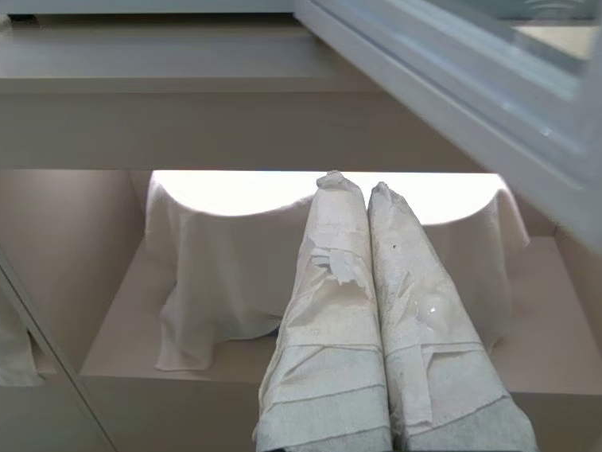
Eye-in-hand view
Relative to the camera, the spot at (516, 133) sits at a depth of 25.7 centimeters.
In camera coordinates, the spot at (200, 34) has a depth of 51.8 centimeters.
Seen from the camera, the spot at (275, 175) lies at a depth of 73.5 centimeters.
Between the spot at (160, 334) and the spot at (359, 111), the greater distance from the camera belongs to the spot at (160, 334).
